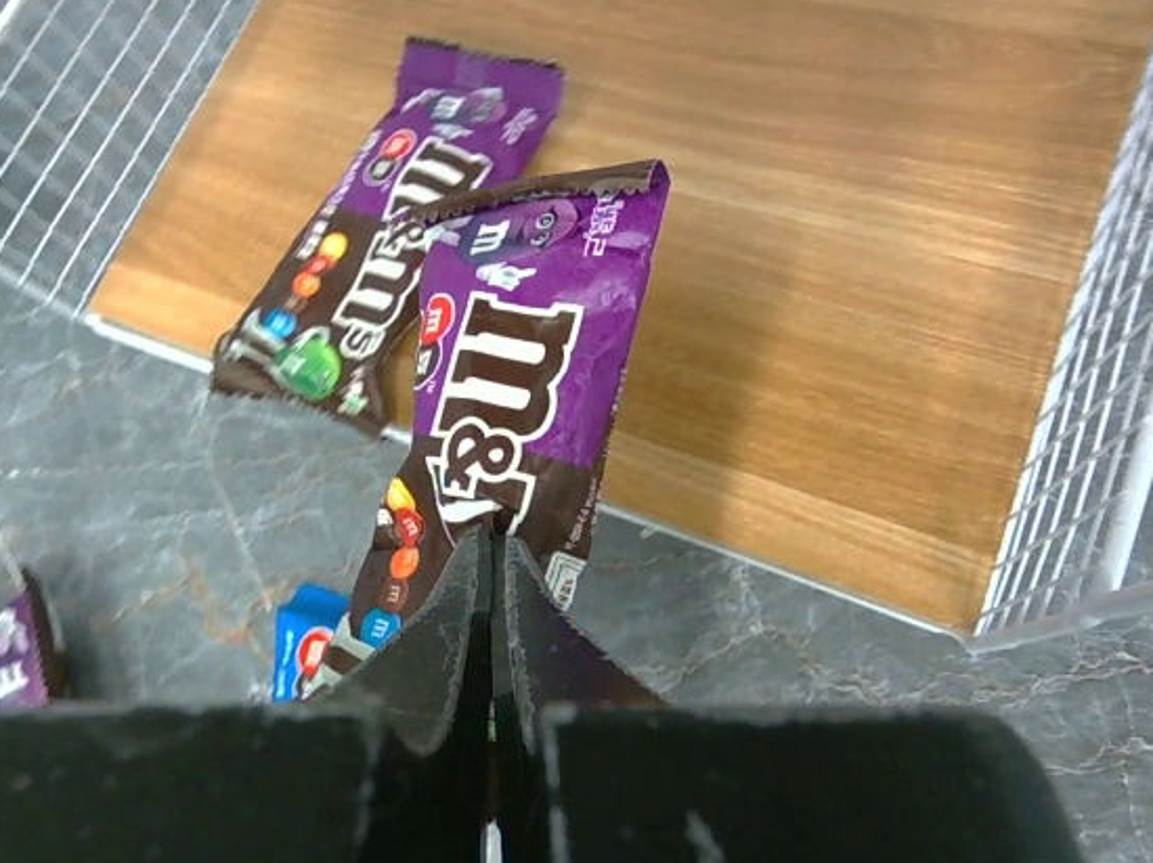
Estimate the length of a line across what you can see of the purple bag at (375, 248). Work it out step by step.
Physical span ≈ 12.4 cm
Edges: (294, 398), (482, 54)
Span in pixels = √((482 - 294)² + (398 - 54)²) = 392 px
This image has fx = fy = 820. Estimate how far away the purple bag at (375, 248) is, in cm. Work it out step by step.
Distance from the camera = focal length · physical span / span in pixels = 820 · 12.4 / 392 = 25.9 cm
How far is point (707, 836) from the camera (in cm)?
3.1
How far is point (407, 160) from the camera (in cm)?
24.6
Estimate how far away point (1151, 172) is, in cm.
21.4
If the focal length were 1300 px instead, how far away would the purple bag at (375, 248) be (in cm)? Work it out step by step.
Distance from the camera = focal length · physical span / span in pixels = 1300 · 12.4 / 392 = 41.1 cm
